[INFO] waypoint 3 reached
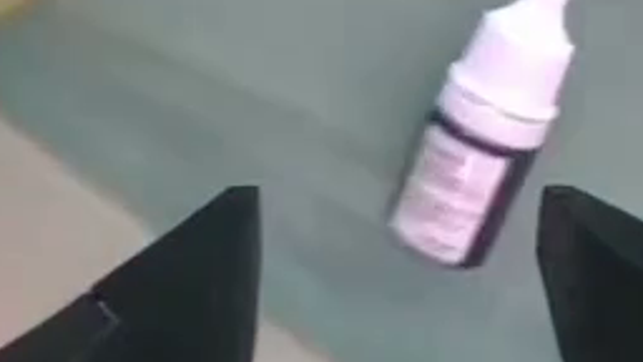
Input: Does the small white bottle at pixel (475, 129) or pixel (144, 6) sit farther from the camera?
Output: Pixel (144, 6)
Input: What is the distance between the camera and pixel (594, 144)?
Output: 144 mm
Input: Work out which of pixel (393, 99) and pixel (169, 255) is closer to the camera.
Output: Pixel (169, 255)
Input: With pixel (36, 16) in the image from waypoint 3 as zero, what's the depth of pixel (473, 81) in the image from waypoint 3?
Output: -27 mm
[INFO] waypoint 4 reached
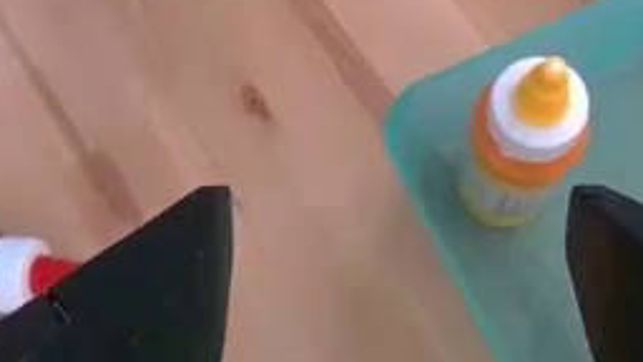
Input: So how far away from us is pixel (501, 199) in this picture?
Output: 273 mm
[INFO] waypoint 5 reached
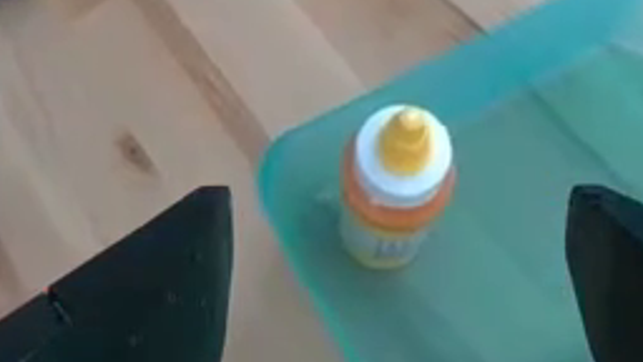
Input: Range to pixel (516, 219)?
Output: 325 mm
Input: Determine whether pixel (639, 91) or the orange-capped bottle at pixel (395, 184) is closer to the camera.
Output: The orange-capped bottle at pixel (395, 184)
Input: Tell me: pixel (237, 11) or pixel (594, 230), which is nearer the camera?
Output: Pixel (594, 230)
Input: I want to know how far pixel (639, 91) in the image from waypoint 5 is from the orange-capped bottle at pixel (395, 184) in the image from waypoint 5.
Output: 164 mm
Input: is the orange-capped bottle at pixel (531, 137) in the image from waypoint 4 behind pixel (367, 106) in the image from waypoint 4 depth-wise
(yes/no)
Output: No
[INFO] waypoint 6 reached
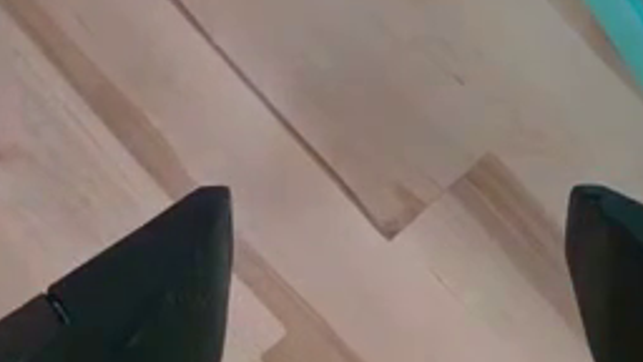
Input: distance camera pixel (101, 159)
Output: 273 mm
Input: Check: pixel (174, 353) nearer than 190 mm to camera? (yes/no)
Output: Yes
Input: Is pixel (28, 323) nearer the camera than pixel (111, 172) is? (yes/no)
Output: Yes
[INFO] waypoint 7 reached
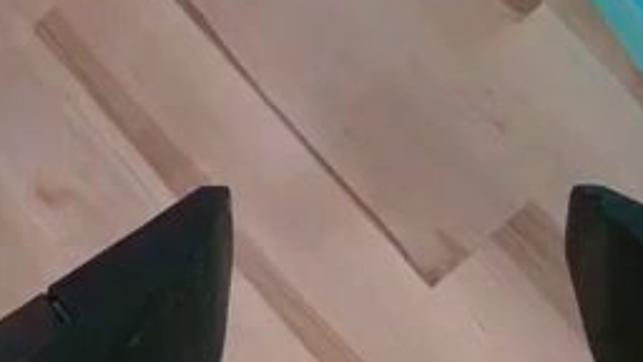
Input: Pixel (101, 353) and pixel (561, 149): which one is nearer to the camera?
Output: Pixel (101, 353)
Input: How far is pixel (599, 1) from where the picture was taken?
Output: 252 mm
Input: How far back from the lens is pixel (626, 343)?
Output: 97 mm
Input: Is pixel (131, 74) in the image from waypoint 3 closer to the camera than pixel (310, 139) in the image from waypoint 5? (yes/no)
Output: Yes
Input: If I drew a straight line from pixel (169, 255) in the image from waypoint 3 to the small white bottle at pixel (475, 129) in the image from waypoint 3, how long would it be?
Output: 61 mm
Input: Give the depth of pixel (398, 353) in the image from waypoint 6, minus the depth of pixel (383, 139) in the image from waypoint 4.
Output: -59 mm
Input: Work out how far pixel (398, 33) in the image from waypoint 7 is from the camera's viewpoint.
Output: 263 mm
